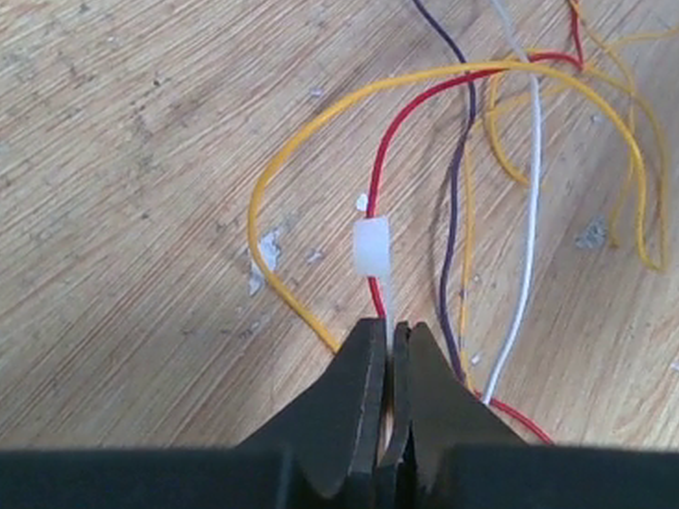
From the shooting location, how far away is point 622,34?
0.915ft

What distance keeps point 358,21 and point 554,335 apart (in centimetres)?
11.4

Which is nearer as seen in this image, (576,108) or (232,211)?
(232,211)

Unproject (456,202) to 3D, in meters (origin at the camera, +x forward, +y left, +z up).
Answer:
(0.216, -0.035, 0.016)

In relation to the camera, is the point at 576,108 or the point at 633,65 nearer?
the point at 576,108

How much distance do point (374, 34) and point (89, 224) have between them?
0.107 metres

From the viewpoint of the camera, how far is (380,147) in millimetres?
209

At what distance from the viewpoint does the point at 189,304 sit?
17.4 centimetres

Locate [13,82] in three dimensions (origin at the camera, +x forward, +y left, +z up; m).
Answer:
(0.173, 0.076, 0.040)

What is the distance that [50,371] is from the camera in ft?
0.516

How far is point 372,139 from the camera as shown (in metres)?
0.212

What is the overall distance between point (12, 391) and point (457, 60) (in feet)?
0.536

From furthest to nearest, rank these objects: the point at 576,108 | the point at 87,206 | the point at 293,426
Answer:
1. the point at 576,108
2. the point at 87,206
3. the point at 293,426

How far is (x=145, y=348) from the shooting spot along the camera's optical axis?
0.547 feet

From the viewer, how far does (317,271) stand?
19.1 cm

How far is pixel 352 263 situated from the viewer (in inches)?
7.70

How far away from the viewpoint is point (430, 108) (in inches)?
8.83

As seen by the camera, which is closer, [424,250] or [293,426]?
[293,426]

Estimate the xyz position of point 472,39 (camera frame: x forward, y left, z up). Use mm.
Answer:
(242, -45, 72)

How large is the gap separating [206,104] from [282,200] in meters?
0.032

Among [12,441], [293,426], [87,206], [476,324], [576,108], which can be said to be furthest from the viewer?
[576,108]

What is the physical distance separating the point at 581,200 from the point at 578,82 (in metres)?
0.048

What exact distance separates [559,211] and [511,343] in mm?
52
